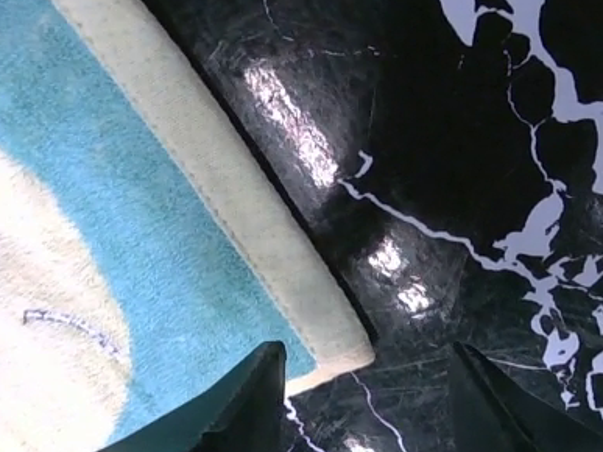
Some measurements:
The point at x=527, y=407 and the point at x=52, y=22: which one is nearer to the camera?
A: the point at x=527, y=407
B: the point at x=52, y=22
A
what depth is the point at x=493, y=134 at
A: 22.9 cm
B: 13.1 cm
B
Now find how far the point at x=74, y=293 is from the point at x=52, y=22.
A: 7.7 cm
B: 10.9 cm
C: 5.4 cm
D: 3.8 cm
A
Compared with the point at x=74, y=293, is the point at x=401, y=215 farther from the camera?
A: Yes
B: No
B
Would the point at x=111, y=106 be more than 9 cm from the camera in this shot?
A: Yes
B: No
A
